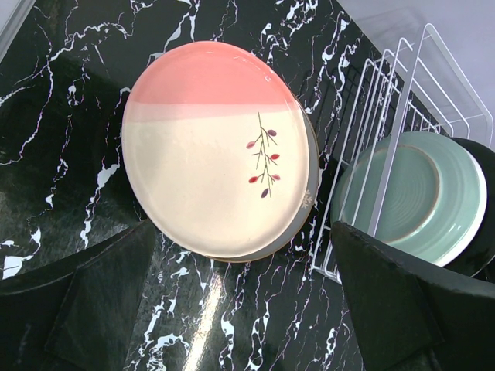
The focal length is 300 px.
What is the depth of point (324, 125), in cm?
47.9
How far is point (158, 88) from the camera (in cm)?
25.7
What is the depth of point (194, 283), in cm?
35.7
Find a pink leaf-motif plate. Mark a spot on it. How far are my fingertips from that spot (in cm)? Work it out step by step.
Where the fingertips would meet: at (244, 227), depth ≈ 14.9 cm
Pink leaf-motif plate: at (215, 146), depth ≈ 29.1 cm
Ahead = object depth − fingertip depth = 29.1 − 14.9 = 14.2 cm
Right of the fingertips ≈ -3.0 cm
Down from the fingertips ≈ -6.0 cm
Distance = √(ahead² + right² + down²) = √(14.2² + (-3.0)² + (-6.0)²) = 15.7 cm
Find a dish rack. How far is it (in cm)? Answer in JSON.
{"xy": [401, 106], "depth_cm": 40.0}
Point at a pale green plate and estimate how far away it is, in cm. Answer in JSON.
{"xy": [434, 208], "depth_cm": 33.2}
